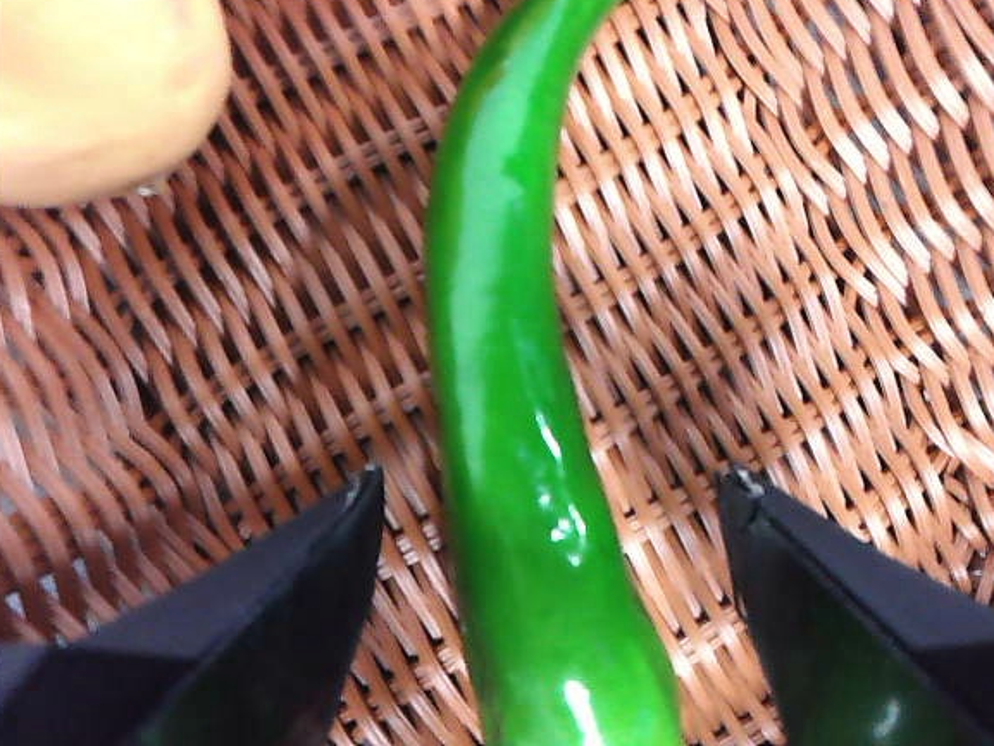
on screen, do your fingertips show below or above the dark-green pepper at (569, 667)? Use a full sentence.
In the shot, the fingertips are above the dark-green pepper at (569, 667).
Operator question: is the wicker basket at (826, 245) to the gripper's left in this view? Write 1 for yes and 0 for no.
0
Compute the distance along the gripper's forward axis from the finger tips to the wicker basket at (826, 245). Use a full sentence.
Only counting the approach direction, the wicker basket at (826, 245) is forward of the fingertip plane by 43 mm.
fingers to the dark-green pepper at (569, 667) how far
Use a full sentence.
The dark-green pepper at (569, 667) sits 28 mm from the gripper's fingertips.
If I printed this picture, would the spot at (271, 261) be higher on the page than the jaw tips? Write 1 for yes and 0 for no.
1.
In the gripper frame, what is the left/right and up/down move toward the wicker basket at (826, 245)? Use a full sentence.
The alignment correction needed for the wicker basket at (826, 245) in the gripper's frame is 56 mm right and 32 mm up.
